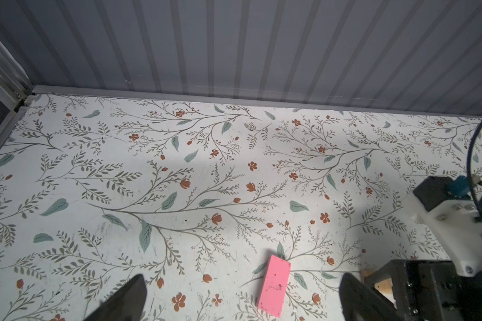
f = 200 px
<question>Say the move that gets the fingers lined up with the pink block at (x=272, y=297).</question>
<answer>3.8 cm right; 14.4 cm down</answer>
<question>Give the along-axis distance from the fingertip plane to the pink block at (x=272, y=297).</question>
<answer>~8.7 cm</answer>
